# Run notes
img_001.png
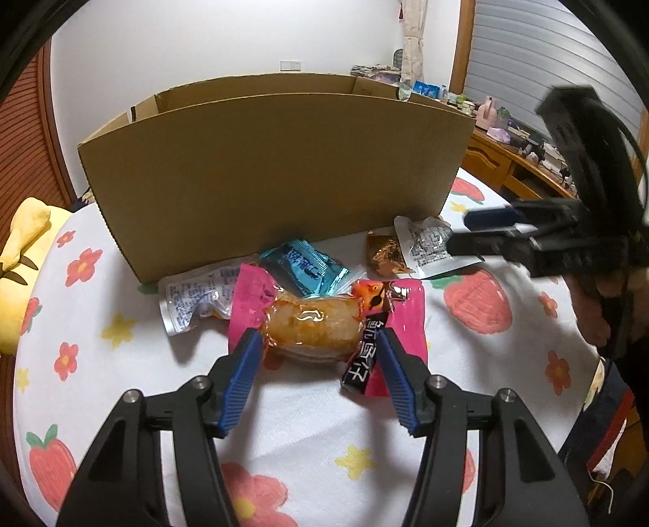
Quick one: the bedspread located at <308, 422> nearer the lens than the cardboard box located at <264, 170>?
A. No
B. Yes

B

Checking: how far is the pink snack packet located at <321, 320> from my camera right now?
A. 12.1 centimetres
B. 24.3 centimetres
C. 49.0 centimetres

A

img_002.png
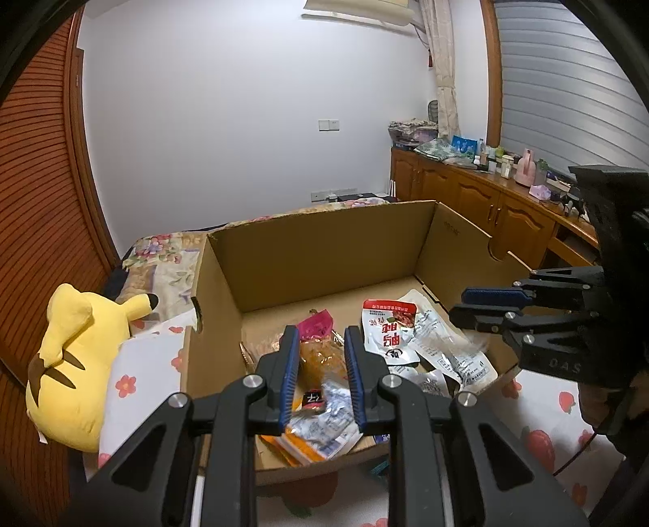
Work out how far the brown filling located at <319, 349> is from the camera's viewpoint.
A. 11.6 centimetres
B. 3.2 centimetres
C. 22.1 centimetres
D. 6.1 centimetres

C

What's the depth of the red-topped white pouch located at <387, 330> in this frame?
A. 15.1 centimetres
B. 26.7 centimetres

B

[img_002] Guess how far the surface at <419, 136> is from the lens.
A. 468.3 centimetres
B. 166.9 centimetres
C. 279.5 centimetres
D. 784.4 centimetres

B

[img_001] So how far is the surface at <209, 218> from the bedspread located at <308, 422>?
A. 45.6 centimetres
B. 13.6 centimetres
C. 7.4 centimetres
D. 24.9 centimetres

B

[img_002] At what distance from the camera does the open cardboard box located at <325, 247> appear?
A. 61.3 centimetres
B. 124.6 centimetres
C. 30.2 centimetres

C

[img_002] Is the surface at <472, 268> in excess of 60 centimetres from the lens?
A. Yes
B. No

B

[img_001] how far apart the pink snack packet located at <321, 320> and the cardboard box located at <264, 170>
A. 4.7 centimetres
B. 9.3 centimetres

B

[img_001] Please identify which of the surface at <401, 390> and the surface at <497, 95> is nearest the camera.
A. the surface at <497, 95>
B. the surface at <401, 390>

B

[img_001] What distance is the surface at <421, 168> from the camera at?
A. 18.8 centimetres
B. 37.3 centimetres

A

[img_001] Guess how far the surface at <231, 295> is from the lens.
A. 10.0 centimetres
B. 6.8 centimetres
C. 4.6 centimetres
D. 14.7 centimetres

D

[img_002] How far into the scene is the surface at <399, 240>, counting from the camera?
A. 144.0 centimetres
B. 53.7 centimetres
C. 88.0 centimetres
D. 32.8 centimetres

D

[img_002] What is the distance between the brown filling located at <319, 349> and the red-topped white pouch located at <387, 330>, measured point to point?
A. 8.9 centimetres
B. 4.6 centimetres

A

